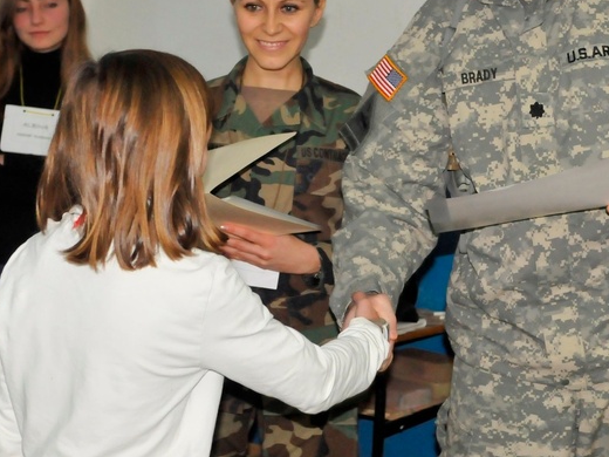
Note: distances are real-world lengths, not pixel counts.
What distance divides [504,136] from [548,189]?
252 mm

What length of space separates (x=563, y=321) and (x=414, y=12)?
1698mm

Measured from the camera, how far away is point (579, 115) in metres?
2.23

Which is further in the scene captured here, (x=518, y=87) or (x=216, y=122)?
(x=216, y=122)

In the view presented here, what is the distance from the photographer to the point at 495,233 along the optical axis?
7.51 ft

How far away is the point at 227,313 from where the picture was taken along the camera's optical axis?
1.77 metres

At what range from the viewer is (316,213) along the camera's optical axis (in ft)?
9.23

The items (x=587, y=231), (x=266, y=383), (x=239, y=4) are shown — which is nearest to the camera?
(x=266, y=383)

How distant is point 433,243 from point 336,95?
631mm

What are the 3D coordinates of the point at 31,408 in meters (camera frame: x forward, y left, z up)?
(1.88, 0.43, -0.28)

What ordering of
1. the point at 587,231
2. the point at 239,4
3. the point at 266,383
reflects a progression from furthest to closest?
the point at 239,4 → the point at 587,231 → the point at 266,383

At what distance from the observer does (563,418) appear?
87.8 inches

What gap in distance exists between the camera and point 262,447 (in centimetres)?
281

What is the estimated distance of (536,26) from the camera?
2.30m

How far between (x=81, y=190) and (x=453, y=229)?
79cm

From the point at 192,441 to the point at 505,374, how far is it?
69 cm

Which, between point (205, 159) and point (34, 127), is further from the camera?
point (34, 127)

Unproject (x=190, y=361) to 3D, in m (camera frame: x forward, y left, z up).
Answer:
(1.79, 0.17, -0.20)

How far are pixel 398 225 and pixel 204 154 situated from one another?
649mm

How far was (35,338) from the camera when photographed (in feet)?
6.06

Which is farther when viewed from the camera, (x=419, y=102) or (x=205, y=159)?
(x=419, y=102)

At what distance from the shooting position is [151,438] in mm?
1823

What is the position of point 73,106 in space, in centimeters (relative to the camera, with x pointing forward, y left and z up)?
(181, 36, 19)
